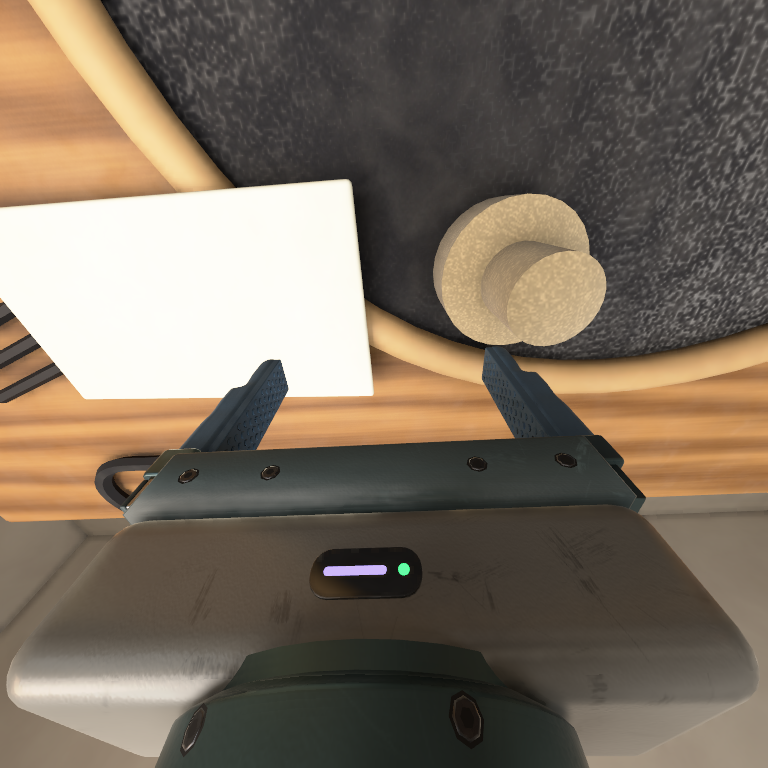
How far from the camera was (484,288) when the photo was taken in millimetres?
228

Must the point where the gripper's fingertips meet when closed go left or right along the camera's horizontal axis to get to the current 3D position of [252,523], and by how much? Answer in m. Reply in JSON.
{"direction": "left", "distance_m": 0.026}

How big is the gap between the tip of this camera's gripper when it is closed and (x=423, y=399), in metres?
0.227

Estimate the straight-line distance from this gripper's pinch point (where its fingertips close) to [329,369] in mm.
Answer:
155

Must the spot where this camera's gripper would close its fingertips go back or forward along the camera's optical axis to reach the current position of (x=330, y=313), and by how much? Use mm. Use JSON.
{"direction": "forward", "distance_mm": 108}

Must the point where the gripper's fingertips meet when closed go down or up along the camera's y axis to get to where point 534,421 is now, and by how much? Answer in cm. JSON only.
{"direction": "down", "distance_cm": 2.2}

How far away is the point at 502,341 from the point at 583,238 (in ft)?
0.319

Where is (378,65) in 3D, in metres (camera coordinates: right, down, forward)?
(-0.004, -0.234, 0.214)

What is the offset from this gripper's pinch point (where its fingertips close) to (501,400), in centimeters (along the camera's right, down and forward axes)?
(5.6, 1.6, -2.7)

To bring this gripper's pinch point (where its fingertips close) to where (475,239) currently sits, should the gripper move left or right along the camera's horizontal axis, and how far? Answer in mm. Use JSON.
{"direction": "right", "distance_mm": 71}

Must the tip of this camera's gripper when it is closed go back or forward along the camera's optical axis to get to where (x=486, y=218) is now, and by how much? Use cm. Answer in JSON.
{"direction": "forward", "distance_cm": 5.6}

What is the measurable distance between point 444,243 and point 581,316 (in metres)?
0.131

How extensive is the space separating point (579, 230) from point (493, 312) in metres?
0.091

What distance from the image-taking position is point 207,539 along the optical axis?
0.187 ft

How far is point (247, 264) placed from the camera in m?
0.251

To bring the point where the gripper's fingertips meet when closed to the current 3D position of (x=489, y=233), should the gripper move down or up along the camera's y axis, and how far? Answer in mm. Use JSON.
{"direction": "up", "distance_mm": 106}

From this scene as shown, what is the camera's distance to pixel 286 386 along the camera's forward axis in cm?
16.5

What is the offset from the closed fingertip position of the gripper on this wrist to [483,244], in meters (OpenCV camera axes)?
(0.077, -0.099, 0.061)

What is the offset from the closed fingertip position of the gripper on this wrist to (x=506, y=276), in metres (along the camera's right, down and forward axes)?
(0.082, -0.063, 0.029)

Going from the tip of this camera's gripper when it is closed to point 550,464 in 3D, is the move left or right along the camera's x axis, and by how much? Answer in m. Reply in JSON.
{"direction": "right", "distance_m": 0.040}
